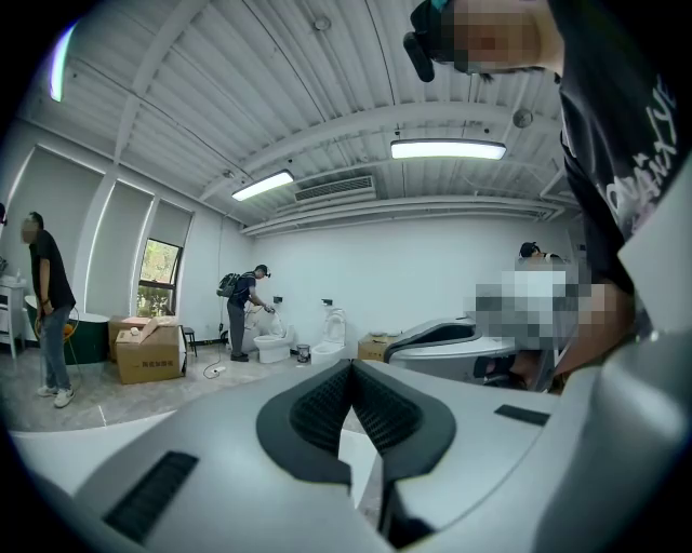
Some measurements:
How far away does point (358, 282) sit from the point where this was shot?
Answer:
287.9 cm.
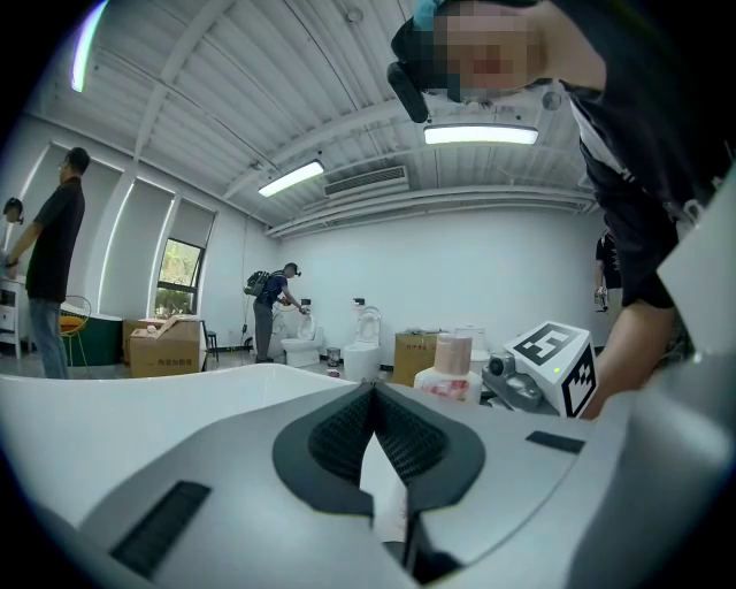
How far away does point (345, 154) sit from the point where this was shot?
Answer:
207.6 cm.
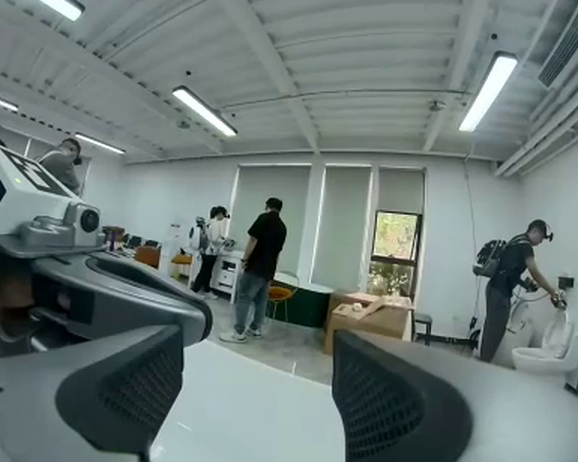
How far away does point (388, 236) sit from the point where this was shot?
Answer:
376.7 cm.
